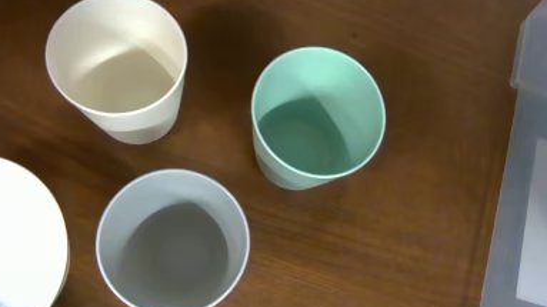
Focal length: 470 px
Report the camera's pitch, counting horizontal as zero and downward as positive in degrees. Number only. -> 71
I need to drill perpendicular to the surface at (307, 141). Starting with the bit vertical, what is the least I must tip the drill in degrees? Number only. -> 11
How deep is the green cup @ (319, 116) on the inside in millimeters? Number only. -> 82
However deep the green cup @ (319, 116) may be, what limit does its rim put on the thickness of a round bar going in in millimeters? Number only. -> 72
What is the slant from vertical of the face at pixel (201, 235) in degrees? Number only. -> 78
